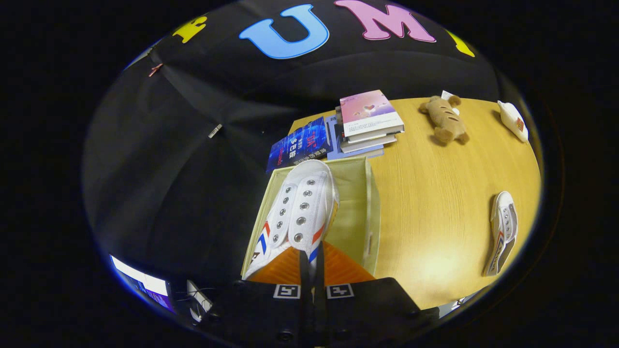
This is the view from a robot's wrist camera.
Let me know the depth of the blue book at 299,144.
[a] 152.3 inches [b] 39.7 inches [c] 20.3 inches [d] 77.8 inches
[c] 20.3 inches
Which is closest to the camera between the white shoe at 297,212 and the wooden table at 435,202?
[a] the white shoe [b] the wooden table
[a] the white shoe
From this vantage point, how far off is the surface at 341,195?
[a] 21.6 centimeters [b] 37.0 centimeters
[b] 37.0 centimeters
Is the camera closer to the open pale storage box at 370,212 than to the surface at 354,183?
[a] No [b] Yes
[b] Yes
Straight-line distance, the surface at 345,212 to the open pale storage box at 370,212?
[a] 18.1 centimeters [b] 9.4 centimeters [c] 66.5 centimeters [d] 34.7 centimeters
[a] 18.1 centimeters
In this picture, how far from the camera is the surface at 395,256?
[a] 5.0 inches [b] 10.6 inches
[b] 10.6 inches
